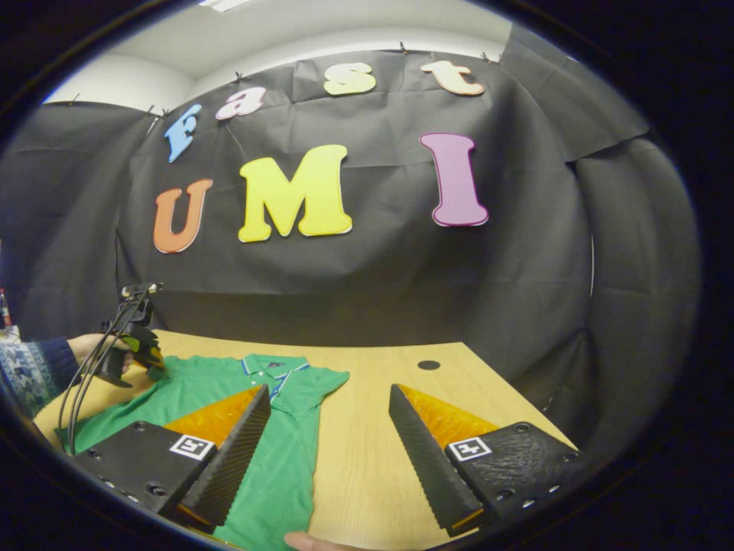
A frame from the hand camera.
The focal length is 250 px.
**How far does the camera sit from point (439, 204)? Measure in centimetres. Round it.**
59 cm.

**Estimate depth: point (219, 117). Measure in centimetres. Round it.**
69 cm.

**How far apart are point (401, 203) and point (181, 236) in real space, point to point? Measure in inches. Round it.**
29 in.

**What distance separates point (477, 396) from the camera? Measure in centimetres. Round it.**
37 cm.

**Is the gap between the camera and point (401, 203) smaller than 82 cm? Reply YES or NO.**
YES.

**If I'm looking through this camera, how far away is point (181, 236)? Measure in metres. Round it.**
0.67 m.

